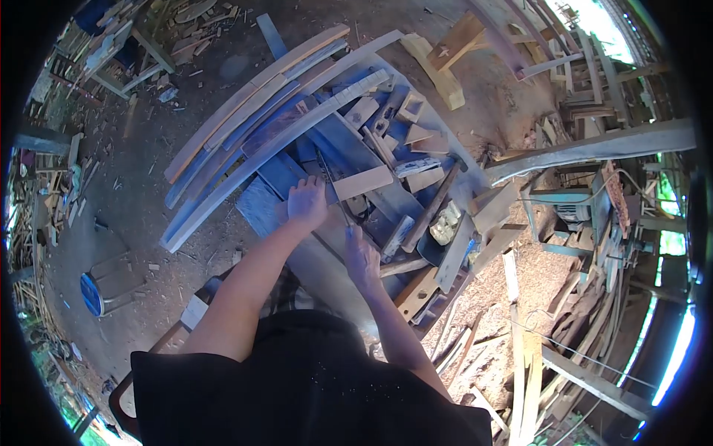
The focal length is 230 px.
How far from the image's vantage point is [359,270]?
458 mm

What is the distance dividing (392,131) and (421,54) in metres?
1.04

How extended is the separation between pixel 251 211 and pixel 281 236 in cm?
25.1

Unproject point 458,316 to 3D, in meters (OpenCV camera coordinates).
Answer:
(0.741, 0.674, 1.455)

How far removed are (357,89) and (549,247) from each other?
1.92 m

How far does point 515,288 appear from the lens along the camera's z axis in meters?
1.51

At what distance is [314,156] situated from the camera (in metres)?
0.61

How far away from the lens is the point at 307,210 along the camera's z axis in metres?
0.47

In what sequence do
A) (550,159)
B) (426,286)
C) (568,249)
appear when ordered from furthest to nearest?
(568,249) > (550,159) > (426,286)

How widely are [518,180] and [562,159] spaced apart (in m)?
0.77

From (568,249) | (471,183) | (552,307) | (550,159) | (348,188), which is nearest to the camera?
(348,188)

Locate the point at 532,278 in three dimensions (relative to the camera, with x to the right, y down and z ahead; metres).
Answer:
(1.572, 0.489, 1.558)

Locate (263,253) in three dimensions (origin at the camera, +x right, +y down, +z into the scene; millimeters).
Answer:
(-143, 45, 329)

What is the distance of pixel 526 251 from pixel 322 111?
1.82m

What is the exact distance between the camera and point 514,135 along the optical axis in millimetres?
1484

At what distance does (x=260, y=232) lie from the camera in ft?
1.91

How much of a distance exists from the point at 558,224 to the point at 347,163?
200.3cm

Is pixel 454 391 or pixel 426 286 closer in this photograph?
pixel 426 286

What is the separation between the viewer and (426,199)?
67.6 cm

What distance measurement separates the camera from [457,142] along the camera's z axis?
2.281 ft

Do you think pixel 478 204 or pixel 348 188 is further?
pixel 478 204

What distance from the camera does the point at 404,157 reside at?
0.67 metres

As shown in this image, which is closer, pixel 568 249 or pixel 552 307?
pixel 568 249
